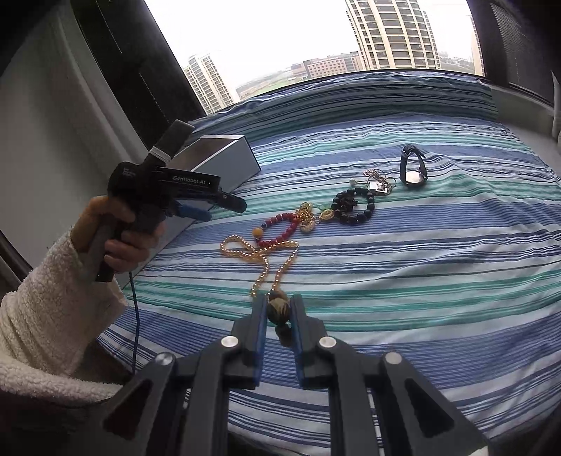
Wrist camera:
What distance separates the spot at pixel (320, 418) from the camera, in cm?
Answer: 15.2 cm.
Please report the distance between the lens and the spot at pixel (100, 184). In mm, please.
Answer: I'd estimate 899 mm.
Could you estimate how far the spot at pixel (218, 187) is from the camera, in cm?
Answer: 21.6 cm, roughly.
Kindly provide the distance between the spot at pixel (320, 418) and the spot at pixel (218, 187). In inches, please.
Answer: About 10.1 in.
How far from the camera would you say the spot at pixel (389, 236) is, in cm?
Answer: Its depth is about 26.0 cm.
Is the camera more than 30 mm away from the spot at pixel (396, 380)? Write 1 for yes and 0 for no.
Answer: 1
